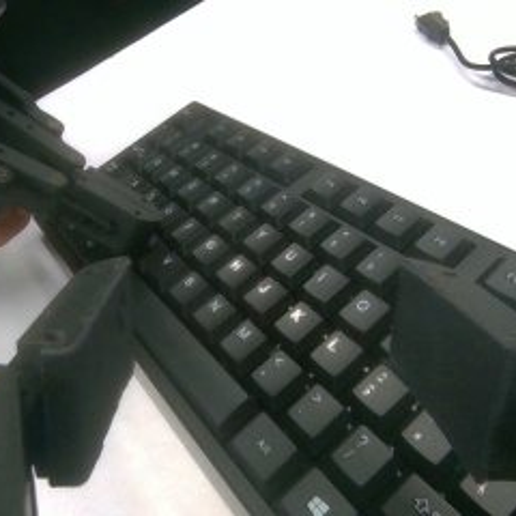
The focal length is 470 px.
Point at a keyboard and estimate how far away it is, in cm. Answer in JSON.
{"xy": [274, 261], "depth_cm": 19.3}
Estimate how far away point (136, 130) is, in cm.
34.5
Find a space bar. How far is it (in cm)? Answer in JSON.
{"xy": [207, 385], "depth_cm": 16.7}
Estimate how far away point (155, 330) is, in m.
0.19
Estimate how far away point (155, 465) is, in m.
0.17
